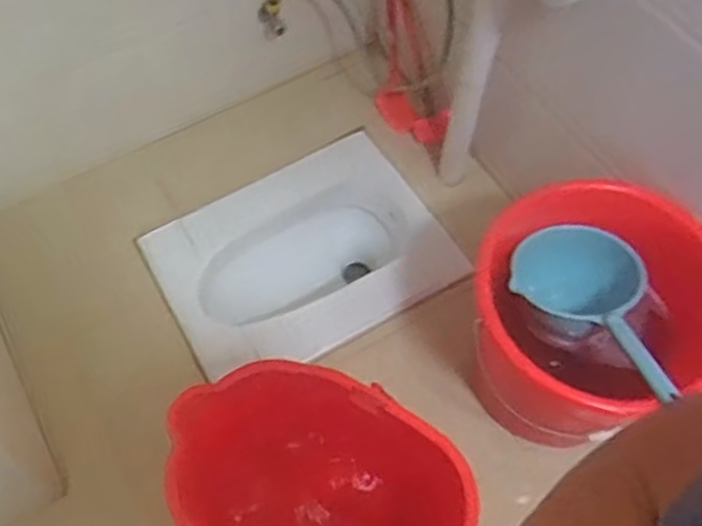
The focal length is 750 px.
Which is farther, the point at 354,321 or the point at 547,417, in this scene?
the point at 354,321

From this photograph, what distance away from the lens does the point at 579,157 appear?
54.02 inches

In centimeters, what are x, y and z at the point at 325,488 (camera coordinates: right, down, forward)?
(-4.1, 36.0, 120.5)

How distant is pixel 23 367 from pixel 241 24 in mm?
821

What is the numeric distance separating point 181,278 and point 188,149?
11.36 inches

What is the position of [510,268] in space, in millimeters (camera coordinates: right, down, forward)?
(249, 9, 1206)

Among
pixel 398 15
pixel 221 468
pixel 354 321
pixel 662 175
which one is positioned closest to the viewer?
pixel 221 468

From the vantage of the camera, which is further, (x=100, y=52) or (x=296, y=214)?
(x=296, y=214)

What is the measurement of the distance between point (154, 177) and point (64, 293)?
0.311 meters

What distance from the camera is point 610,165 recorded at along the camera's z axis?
1.330 metres

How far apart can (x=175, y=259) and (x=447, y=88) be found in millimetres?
667

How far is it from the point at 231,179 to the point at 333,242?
26.6cm

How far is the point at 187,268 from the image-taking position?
1.554 meters

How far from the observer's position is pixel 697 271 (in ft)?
3.792

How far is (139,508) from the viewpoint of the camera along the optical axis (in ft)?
4.193

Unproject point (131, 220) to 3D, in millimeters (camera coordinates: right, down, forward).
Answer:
(-455, -88, 1537)

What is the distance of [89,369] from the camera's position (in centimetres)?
136.7

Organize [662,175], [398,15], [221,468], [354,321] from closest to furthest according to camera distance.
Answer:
[221,468] < [662,175] < [354,321] < [398,15]

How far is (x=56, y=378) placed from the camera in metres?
1.349

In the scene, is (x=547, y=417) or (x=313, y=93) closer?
(x=547, y=417)

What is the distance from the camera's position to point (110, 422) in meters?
1.328

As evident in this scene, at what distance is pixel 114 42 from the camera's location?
1.471 metres

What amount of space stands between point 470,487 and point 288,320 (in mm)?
584
